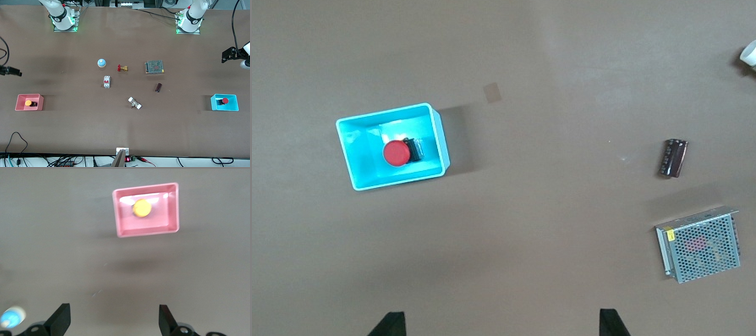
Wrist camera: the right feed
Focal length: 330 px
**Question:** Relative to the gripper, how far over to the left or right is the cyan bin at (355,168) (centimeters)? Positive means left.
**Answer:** 25.1

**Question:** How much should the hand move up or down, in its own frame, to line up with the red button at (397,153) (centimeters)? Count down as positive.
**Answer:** -9.5

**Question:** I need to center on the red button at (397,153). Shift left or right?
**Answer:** left

